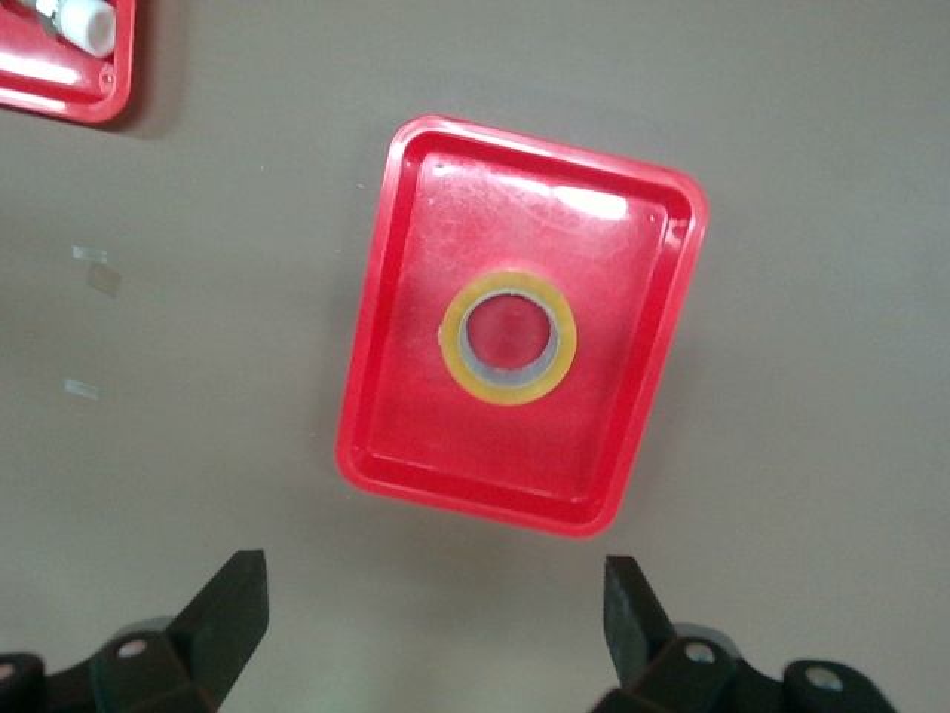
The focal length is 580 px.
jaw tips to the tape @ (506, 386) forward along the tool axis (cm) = 32
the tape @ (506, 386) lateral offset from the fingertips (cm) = right 4
